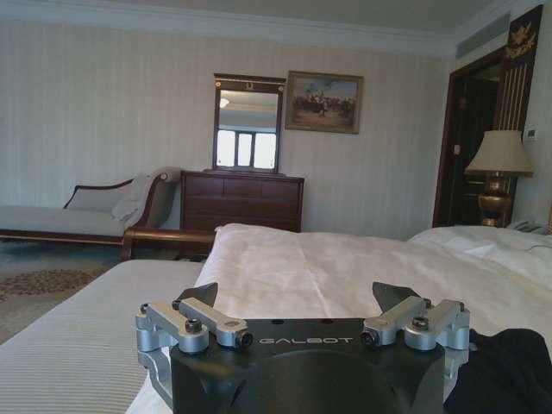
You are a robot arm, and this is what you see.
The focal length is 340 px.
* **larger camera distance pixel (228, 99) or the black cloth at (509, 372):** Pixel (228, 99).
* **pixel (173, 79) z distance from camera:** 349 cm.
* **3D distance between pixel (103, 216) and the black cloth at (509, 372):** 331 cm.
